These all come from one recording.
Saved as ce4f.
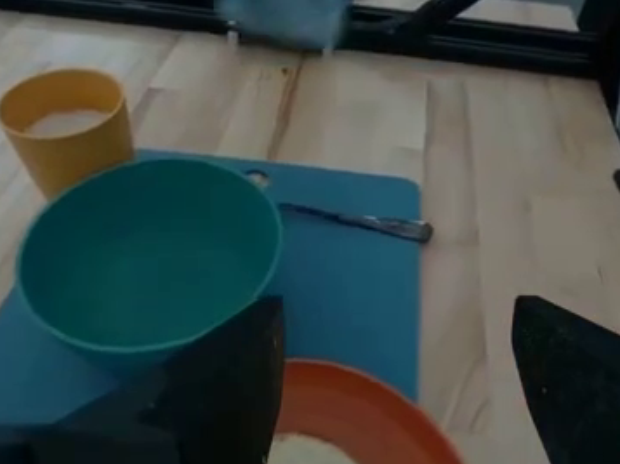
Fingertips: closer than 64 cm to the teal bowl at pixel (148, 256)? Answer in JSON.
{"answer": true}
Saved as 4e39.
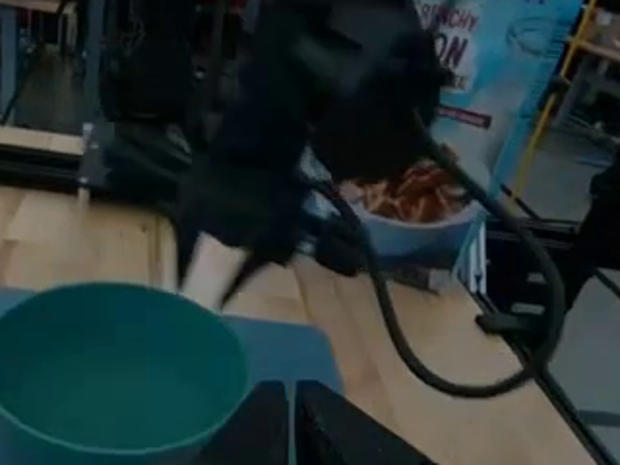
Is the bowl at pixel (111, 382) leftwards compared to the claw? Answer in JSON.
{"answer": true}
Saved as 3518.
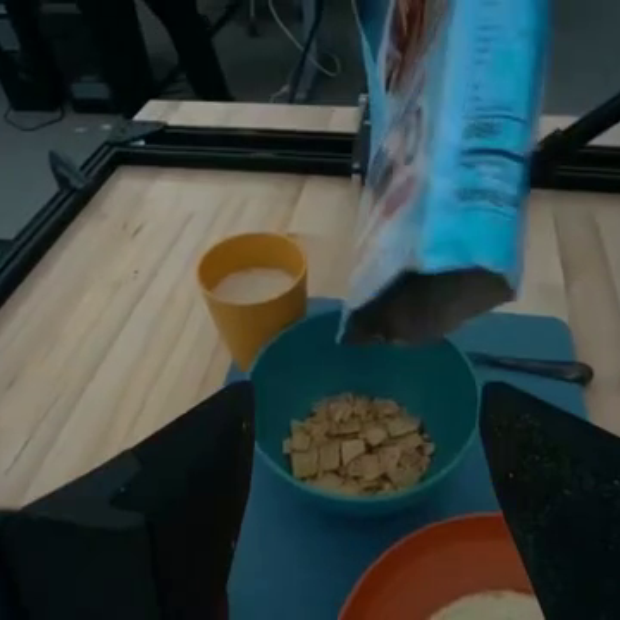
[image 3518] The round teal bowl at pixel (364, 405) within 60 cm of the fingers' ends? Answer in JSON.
{"answer": true}
